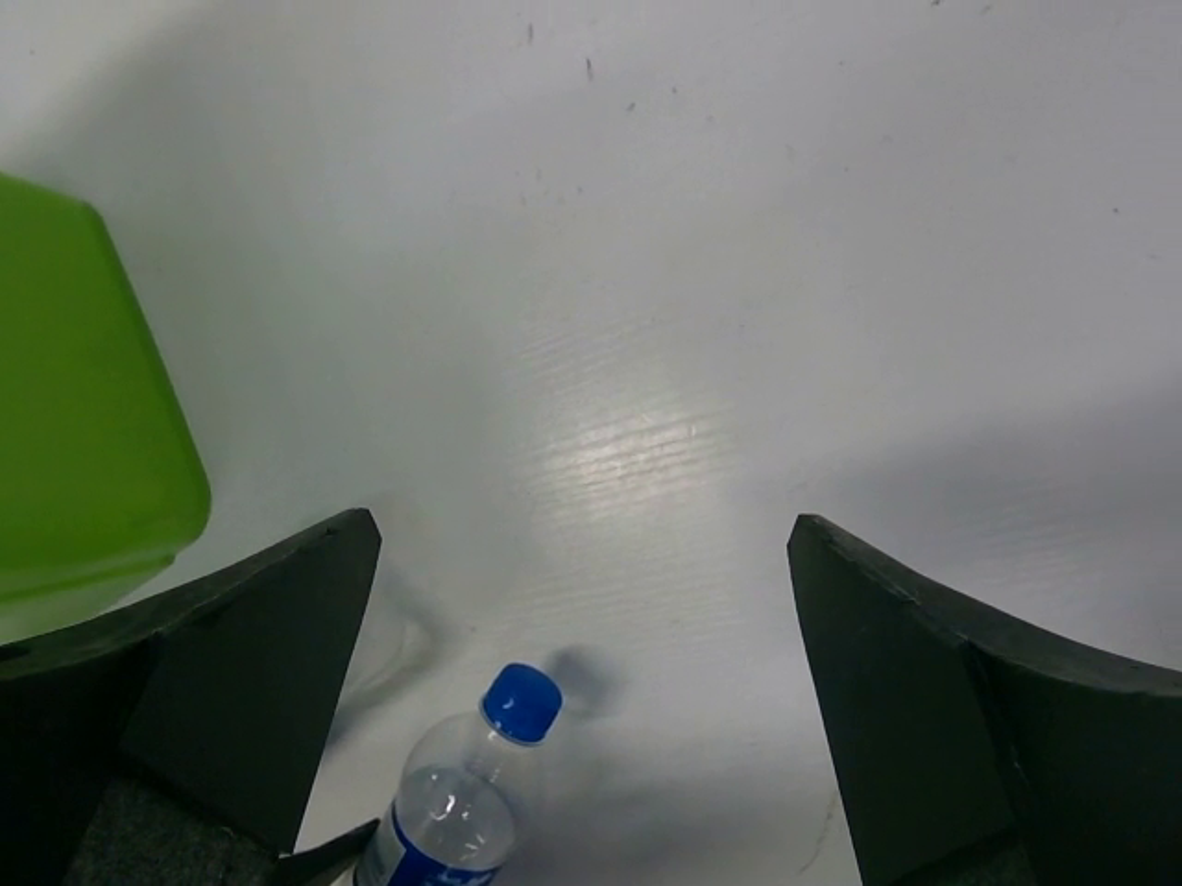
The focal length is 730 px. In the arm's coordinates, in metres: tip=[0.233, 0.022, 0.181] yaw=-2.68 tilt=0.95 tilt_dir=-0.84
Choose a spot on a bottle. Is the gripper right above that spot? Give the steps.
Bottle: pixel (477, 757)
Where the gripper would land: (737, 495)
Offset right in the image: about -0.111 m
Offset up in the image: about -0.118 m
Image right, in the arm's axes = (cos(yaw), sin(yaw)) = (cos(-2.68), sin(-2.68)) = (-0.895, -0.445)
Image up, in the arm's axes = (-sin(yaw), cos(yaw)) = (0.445, -0.895)
Move = offset right * image right + offset up * image up = -0.111 * (-0.895, -0.445) + (-0.118) * (0.445, -0.895) = (0.047, 0.155) m
Goal = tip + move = (0.233, 0.022) + (0.047, 0.155) = (0.280, 0.177) m
Distance to move = sqrt(0.047^2 + 0.155^2) = 0.162 m
Lined up (within 0.02 m)? 0.162 >= 0.02, so no
